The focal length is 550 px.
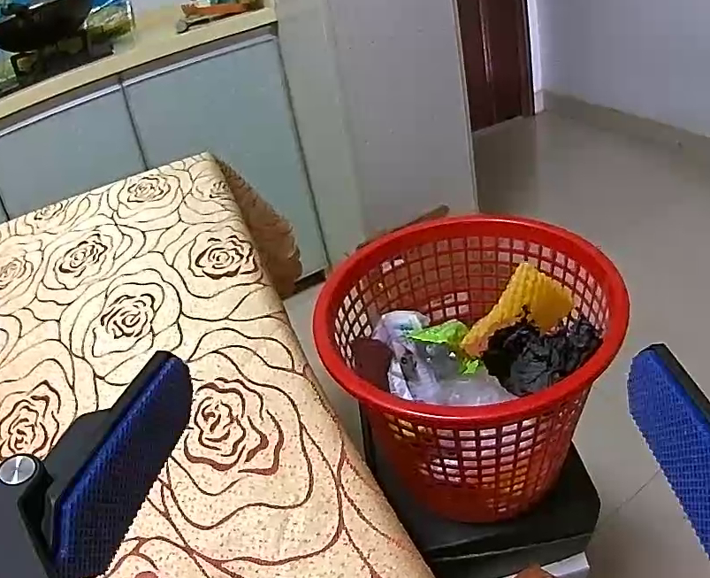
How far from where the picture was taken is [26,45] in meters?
1.089

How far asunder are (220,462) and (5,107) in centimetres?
108.1

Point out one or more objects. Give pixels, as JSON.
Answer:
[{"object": "red mesh basket", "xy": [475, 368]}]

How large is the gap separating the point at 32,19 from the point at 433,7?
939mm

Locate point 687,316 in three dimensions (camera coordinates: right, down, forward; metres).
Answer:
(0.806, 0.093, 1.158)

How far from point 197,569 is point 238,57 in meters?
1.161

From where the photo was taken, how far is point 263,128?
126.9cm

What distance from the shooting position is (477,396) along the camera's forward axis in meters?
0.357

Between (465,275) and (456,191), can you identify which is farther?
(456,191)

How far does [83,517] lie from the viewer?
0.071 m

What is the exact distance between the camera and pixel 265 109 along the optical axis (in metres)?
1.248

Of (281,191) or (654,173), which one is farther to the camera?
(654,173)

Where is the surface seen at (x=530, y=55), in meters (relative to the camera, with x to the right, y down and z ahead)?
(0.812, -1.074, 2.266)

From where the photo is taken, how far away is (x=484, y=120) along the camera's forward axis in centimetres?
233.2

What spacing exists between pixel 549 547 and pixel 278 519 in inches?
11.80

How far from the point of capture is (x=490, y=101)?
7.533 feet

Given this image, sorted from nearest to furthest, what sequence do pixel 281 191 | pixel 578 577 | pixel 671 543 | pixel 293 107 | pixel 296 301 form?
1. pixel 578 577
2. pixel 671 543
3. pixel 293 107
4. pixel 281 191
5. pixel 296 301

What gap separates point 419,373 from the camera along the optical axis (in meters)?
0.397
